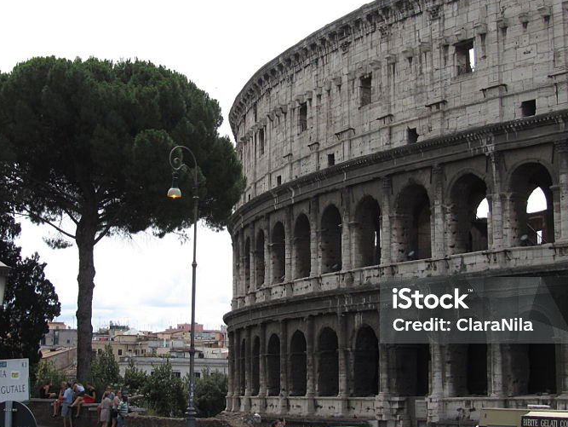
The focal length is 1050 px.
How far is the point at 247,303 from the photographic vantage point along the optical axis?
4516 centimetres

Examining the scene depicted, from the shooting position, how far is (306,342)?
3843 centimetres

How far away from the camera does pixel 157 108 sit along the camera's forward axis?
36.2 metres

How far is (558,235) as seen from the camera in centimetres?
2987

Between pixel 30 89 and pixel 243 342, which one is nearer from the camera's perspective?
pixel 30 89

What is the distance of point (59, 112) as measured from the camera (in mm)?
35635

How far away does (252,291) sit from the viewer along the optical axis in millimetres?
44558

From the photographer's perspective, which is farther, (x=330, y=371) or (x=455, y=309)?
(x=330, y=371)

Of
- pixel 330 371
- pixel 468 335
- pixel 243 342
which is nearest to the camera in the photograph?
pixel 468 335

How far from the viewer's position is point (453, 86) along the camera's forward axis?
33401mm

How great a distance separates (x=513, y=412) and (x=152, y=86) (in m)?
19.5

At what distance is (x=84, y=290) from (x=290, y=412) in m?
8.87

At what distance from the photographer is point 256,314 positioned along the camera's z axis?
43.1m

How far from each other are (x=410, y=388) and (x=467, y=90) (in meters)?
9.83

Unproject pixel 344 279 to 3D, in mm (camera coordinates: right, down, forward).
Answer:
(2133, 2312, 36885)

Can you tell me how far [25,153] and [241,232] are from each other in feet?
44.2

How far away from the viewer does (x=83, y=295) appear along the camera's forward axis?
36328 mm

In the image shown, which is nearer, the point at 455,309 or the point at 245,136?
the point at 455,309

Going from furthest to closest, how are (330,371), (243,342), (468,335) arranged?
(243,342), (330,371), (468,335)

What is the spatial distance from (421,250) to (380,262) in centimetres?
163

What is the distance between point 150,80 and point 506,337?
15858mm

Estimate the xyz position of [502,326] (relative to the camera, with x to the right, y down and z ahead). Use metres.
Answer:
(6.42, 3.32, 30.63)

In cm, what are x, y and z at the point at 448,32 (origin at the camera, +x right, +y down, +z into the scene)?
(532, -584, 3372)
